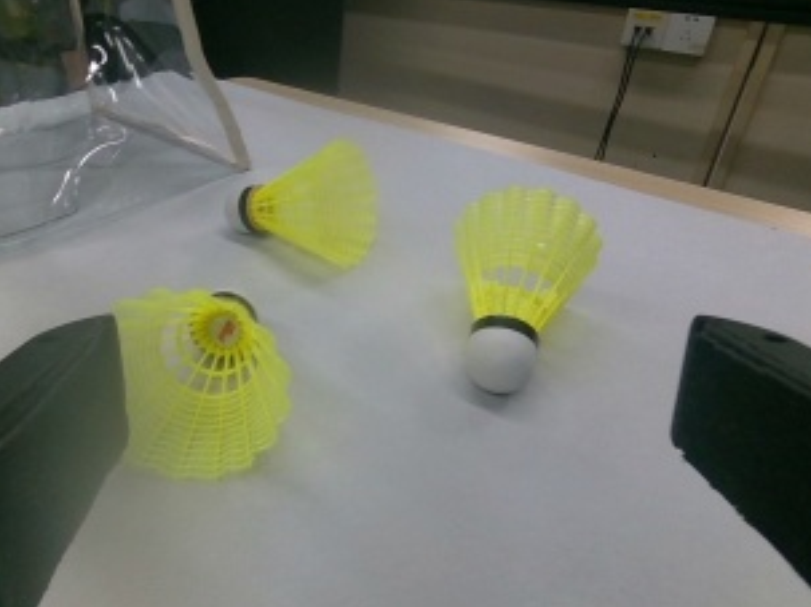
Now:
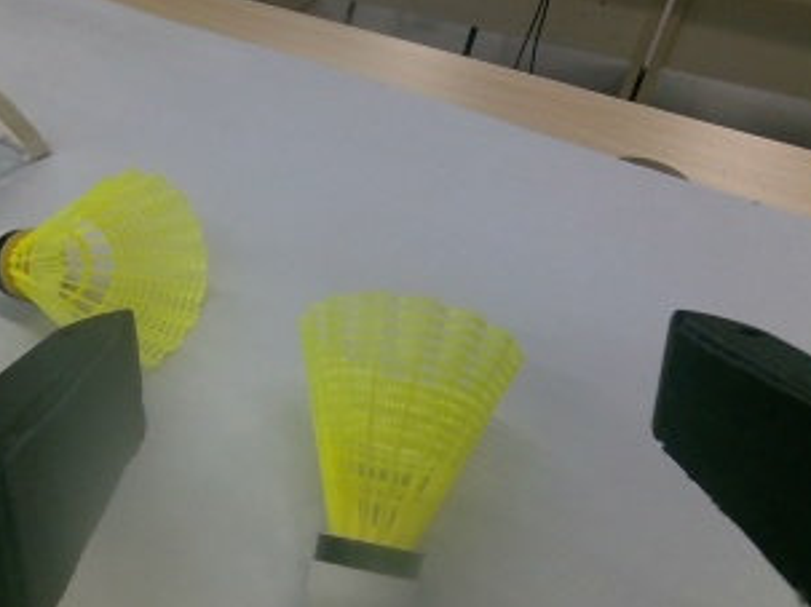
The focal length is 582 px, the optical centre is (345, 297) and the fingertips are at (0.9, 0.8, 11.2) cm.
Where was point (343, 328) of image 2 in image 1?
[491, 209]
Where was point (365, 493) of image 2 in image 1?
[506, 294]
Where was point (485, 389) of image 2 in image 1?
[579, 249]
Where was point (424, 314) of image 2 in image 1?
[541, 198]
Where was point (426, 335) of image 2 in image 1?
[544, 209]
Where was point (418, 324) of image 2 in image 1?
[538, 203]
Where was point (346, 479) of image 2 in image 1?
[492, 288]
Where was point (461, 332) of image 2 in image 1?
[566, 210]
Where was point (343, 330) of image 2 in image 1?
[491, 210]
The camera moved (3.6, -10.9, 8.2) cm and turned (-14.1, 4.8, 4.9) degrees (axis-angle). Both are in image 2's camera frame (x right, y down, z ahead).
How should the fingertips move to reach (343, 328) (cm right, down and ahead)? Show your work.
Same point in image 1: (491, 209)
Lens distortion: small
With the camera's turn undone = (491, 209) rotated by (14.1, -4.8, -4.9) degrees = (434, 46)
Disparity in y = 46 - 328 = -282 px
Pixels from centre = 46 - 297 = -251 px
Depth = (focal length * move down - pixels from centre * move ahead) / disparity = (582 * (-10.9) - (-251) * 8.2) / (-282) = (-6343.8 - (-2058.2)) / (-282) = -4285.6 / (-282) = 15.2 cm
Right of the camera = (x - centre x) * depth / focal length = (343 - 345) * 15.2 / 582 = -0.1 cm
Down from the camera = (y - centre y) * depth / focal length = (328 - 297) * 15.2 / 582 = 0.8 cm
From the fingertips = (right, down, depth) - fingertips = (-0.1, 0.8, 15.2) - (0.9, 0.8, 11.2) = (-1.0, 0.0, 4.0) cm
Is that point where the fingertips would close? no
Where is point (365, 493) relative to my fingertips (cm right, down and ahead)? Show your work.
Same point in image 1: (506, 294)
Lens distortion: small
With the camera's turn undone = (506, 294) rotated by (14.1, -4.8, -4.9) degrees = (452, 137)
Disparity in y = 137 - 493 = -356 px
Pixels from centre = 137 - 297 = -160 px
Depth = (focal length * move down - pixels from centre * move ahead) / disparity = (582 * (-10.9) - (-160) * 8.2) / (-356) = (-6343.8 - (-1312)) / (-356) = -5031.8 / (-356) = 14.1 cm
Right of the camera = (x - centre x) * depth / focal length = (365 - 345) * 14.1 / 582 = 0.5 cm
Down from the camera = (y - centre y) * depth / focal length = (493 - 297) * 14.1 / 582 = 4.7 cm
From the fingertips = (right, down, depth) - fingertips = (0.5, 4.7, 14.1) - (0.9, 0.8, 11.2) = (-0.4, 3.9, 2.9) cm
Is that point where the fingertips would close? no
